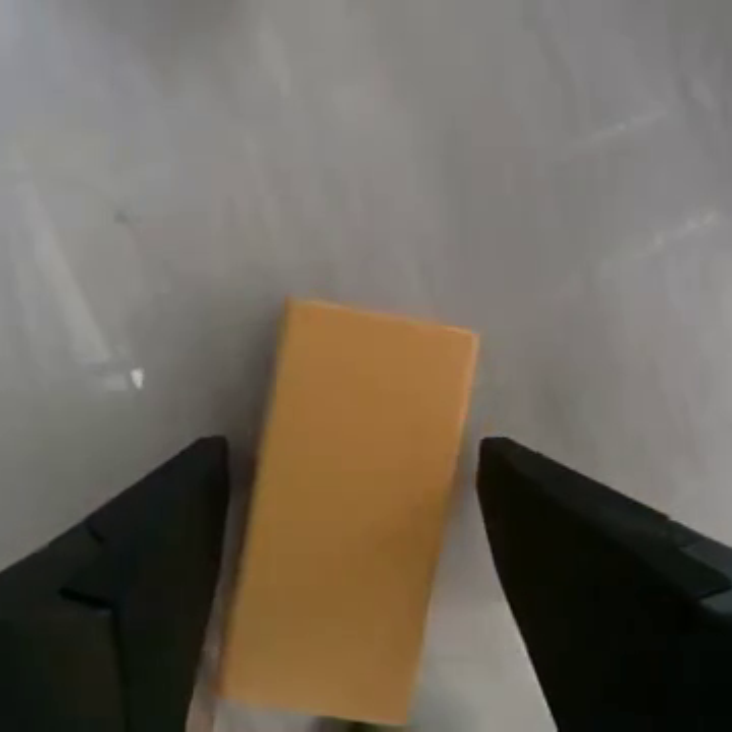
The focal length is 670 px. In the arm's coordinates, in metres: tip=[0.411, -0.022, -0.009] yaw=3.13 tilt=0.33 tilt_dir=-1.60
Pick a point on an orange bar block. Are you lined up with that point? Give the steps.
Orange bar block: at (352, 519)
Spot straight below the gripper: (370, 477)
Gap right in the picture ≈ -0.004 m
Gap up in the picture ≈ -0.003 m
Picture right, in the arm's axes = (cos(yaw), sin(yaw)) = (cos(3.13), sin(3.13)) = (-1.000, 0.012)
Picture up, in the arm's axes = (-sin(yaw), cos(yaw)) = (-0.012, -1.000)
Move = gap right * picture right + gap up * picture up = -0.004 * (-1.000, 0.012) + (-0.003) * (-0.012, -1.000) = (0.004, 0.003) m
Target = tip + move = (0.411, -0.022) + (0.004, 0.003) = (0.415, -0.019) m
Length of the move = sqrt(0.004^2 + 0.003^2) = 0.005 m
Lined up (within 0.02 m)? 0.005 < 0.02, so yes
